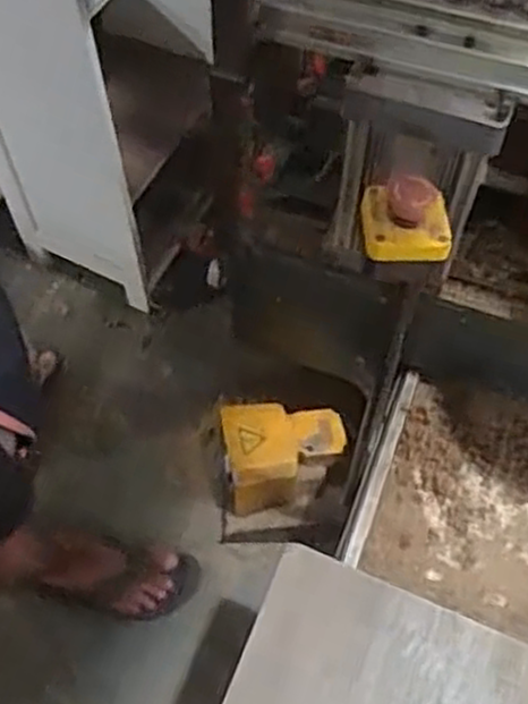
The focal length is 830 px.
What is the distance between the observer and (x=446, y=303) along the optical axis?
1.033m

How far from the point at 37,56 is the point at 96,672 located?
3.042ft

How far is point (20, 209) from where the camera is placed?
153.7 cm

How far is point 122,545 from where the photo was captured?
140.6 centimetres

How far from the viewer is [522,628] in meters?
1.061

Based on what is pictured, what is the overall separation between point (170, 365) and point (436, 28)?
98.0cm

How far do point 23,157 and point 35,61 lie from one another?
0.267 metres

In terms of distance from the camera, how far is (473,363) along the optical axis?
1.166m

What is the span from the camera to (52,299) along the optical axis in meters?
1.646

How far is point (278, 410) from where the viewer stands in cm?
140.9

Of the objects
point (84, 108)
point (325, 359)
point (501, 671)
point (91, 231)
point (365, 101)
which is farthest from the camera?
point (91, 231)

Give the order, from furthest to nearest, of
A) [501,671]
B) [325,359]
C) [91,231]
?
[91,231]
[325,359]
[501,671]

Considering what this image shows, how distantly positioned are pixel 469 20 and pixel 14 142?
87.0cm

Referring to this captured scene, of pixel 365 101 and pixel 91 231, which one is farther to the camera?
pixel 91 231

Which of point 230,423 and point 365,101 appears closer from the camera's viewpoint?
point 365,101

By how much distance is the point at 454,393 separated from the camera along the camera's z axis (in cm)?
119.2

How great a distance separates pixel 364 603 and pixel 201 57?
104.2 centimetres

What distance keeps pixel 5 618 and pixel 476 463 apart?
0.777 metres

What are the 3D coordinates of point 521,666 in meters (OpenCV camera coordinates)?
(0.287, 0.349, 1.003)

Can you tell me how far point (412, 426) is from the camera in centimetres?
118.4

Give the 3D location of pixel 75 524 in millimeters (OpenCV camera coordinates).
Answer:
(-327, 293, 1451)

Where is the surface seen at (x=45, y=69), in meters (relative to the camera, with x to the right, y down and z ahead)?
(-0.314, -0.405, 1.143)

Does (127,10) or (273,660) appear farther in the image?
(127,10)
